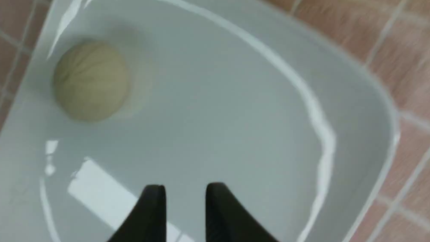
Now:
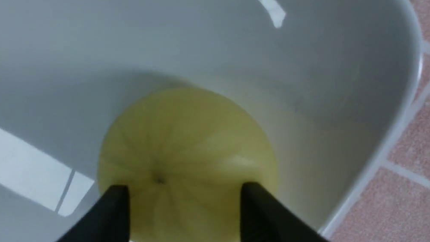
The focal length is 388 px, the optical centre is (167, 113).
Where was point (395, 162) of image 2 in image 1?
[406, 208]
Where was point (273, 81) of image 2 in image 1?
[317, 145]
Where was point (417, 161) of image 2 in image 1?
[423, 206]
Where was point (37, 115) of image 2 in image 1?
[177, 155]
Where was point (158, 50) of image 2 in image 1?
[249, 122]
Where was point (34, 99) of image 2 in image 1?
[177, 145]
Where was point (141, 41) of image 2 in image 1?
[239, 117]
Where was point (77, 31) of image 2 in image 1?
[204, 109]
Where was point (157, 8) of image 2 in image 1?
[250, 99]
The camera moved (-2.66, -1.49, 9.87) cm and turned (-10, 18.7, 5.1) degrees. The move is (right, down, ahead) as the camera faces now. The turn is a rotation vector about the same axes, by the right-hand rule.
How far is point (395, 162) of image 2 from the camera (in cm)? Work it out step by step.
In image 1: (406, 208)
Lens distortion: small
Without the rotation = (406, 208) rotated by (10, -18.7, -5.1) degrees = (256, 117)
Shift in x = 256 - 395 = -139 px
Pixels from centre = 256 - 167 = 89 px
Depth = (focal length × move right - pixels from centre × move ahead) / shift = (388 × (-2.66) - 89 × 9.87) / (-139) = (-1032.08 - 878.43) / (-139) = -1910.51 / (-139) = 13.7 cm
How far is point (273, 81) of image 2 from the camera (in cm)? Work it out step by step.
In image 1: (317, 145)
Lens distortion: small
Without the rotation = (317, 145) rotated by (10, -18.7, -5.1) degrees = (183, 70)
Shift in x = 183 - 273 = -90 px
Pixels from centre = 183 - 167 = 16 px
Depth = (focal length × move right - pixels from centre × move ahead) / shift = (388 × (-2.66) - 16 × 9.87) / (-90) = (-1032.08 - 157.92) / (-90) = -1190 / (-90) = 13.2 cm
